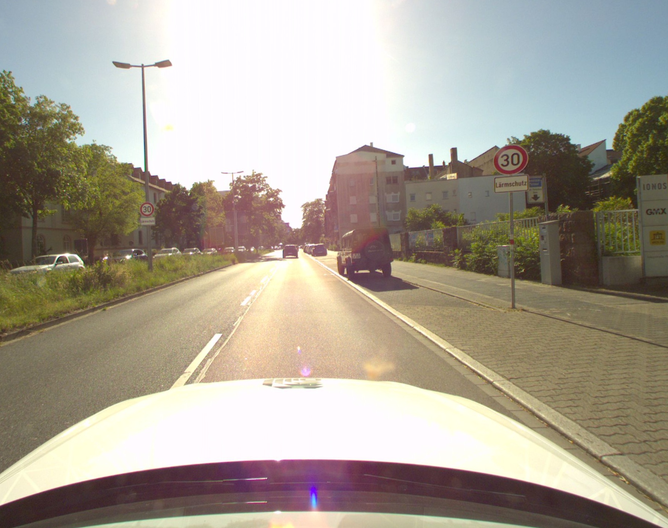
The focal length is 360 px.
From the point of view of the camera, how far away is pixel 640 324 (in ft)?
20.0

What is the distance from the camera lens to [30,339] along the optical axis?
5552 millimetres

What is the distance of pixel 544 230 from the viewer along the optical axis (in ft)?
34.7

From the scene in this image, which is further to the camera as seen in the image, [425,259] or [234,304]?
[425,259]

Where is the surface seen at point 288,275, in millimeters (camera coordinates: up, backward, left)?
(-549, -17436, 2341)

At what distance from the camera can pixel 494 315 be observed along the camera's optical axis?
277 inches

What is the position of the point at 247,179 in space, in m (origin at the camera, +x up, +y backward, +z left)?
(11.33, -47.12, 12.08)

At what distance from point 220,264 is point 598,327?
858 inches

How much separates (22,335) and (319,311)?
571cm

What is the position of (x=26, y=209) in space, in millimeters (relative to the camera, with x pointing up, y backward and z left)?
(5112, -30404, 29510)

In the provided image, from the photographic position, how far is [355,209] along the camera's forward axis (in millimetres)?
73397

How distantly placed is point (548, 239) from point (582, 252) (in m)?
0.79

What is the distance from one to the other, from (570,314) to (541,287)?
338cm

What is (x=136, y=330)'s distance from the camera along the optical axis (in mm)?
6231

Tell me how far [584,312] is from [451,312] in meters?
2.13

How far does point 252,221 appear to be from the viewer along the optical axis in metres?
49.0

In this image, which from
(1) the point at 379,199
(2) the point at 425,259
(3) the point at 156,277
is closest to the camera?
(3) the point at 156,277

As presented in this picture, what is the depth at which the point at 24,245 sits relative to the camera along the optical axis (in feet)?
111

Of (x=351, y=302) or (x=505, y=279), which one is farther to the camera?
(x=505, y=279)

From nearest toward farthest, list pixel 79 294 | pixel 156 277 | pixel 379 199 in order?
pixel 79 294 < pixel 156 277 < pixel 379 199

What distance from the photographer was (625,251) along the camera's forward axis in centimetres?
1015

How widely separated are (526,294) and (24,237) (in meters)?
44.8

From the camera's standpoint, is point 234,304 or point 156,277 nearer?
point 234,304
